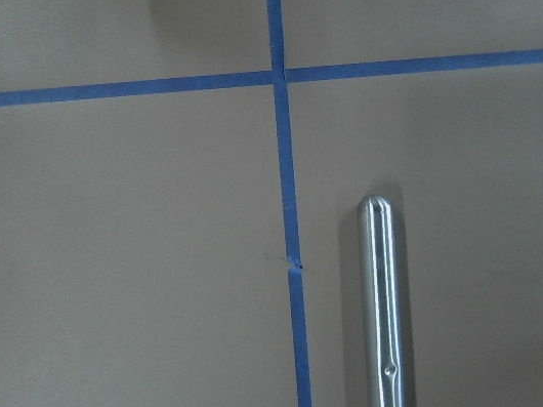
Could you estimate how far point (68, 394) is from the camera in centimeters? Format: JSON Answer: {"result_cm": 34.4}
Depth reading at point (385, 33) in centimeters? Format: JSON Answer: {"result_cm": 34.5}
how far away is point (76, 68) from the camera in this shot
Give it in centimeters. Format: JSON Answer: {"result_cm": 34.4}
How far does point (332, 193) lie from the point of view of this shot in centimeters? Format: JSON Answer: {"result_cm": 34.5}
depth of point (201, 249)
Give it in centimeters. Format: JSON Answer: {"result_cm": 34.4}
